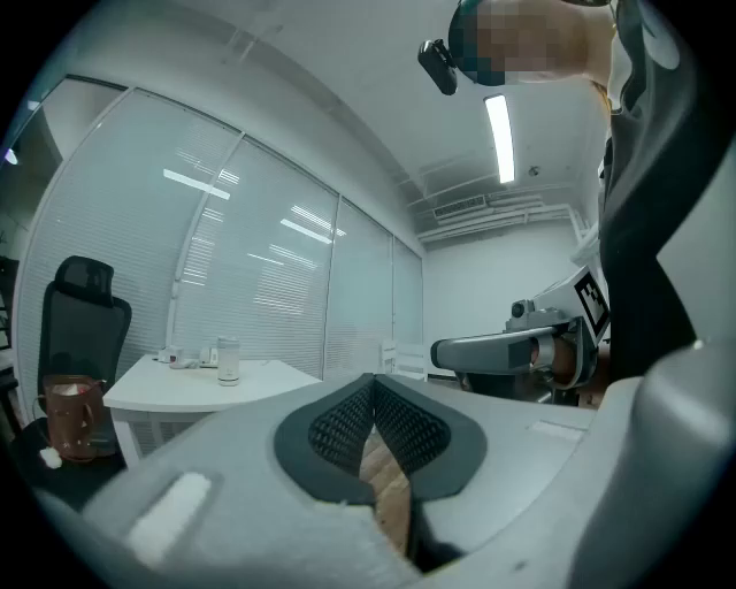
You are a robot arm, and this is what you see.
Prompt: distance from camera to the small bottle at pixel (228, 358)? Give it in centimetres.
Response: 51.5

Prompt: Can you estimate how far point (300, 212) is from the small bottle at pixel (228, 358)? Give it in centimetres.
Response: 123.4

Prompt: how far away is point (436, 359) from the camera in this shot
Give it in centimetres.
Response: 14.6

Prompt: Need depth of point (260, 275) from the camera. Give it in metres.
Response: 1.065

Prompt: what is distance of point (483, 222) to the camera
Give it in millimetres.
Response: 2463

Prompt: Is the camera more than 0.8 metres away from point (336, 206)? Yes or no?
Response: yes

